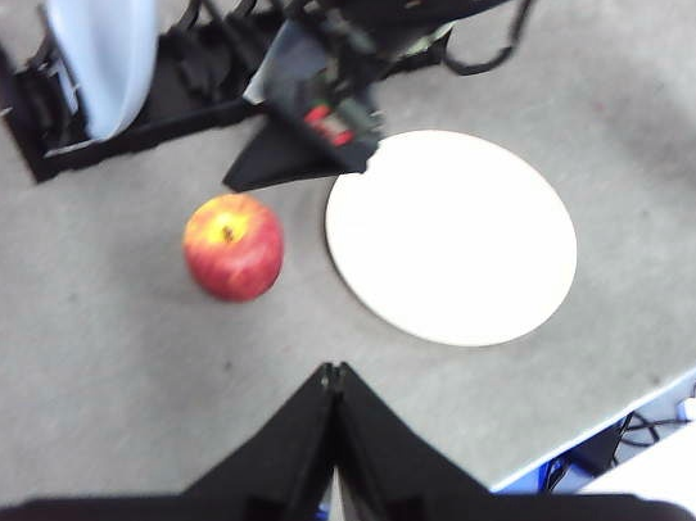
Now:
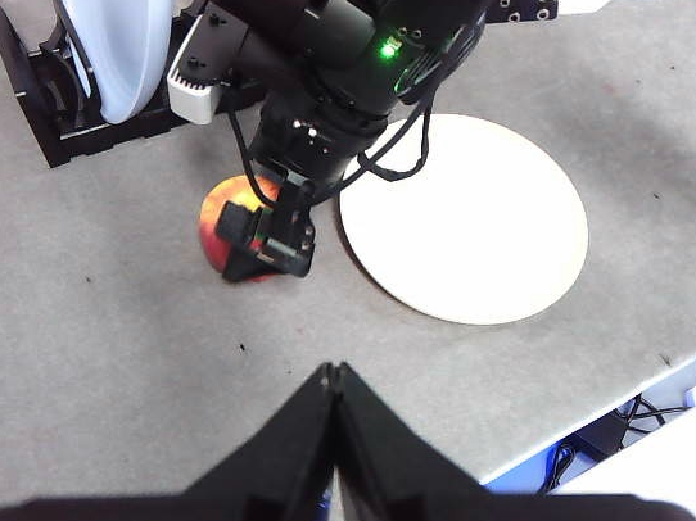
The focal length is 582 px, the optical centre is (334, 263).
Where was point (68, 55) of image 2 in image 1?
[55, 71]
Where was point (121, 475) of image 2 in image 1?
hidden
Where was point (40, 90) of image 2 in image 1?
[26, 106]
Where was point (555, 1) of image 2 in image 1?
moved
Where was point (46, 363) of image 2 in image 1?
[28, 383]
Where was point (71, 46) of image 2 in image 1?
[58, 62]
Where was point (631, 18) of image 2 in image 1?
[619, 37]
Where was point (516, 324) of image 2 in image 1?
[504, 345]
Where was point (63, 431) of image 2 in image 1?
[44, 453]
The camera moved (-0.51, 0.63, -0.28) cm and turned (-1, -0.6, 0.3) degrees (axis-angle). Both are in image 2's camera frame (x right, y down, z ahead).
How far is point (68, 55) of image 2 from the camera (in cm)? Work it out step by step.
Match in image 1: (55, 71)
Lens distortion: small
Without the rotation = (55, 71) rotated by (1, 0.6, -0.3) degrees = (60, 62)
Shift in x = 60 − 68 = -8 px, too small to triangulate
Estimated depth ≈ 51.5 cm
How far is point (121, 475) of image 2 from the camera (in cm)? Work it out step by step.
Match in image 1: hidden, so can't triangulate
Estimated depth ≈ 37.9 cm
